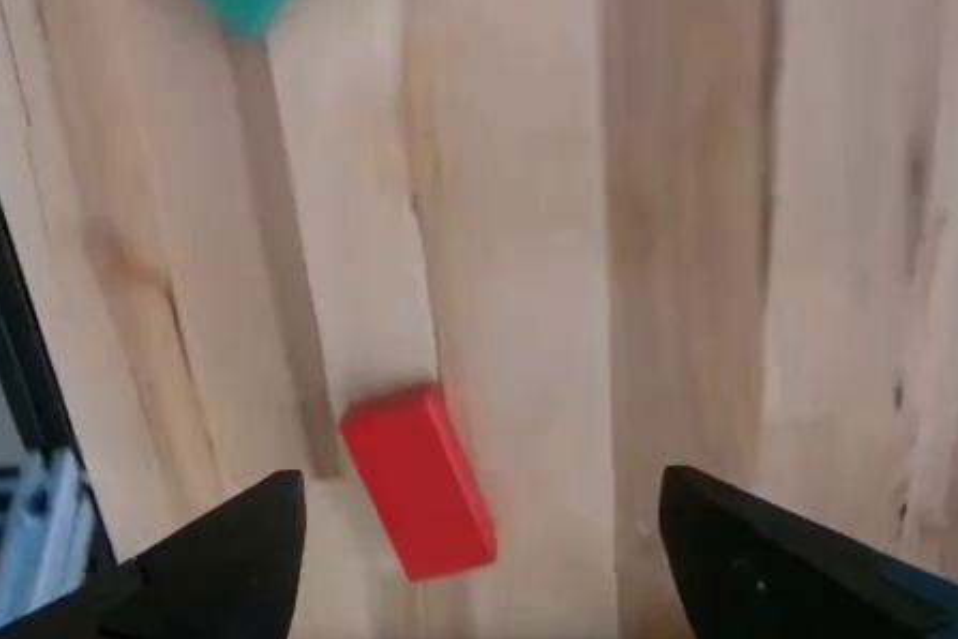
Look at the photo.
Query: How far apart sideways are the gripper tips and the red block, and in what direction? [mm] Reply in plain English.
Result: It's 14 millimeters left.
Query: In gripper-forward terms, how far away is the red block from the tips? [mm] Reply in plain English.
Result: About 94 millimeters.
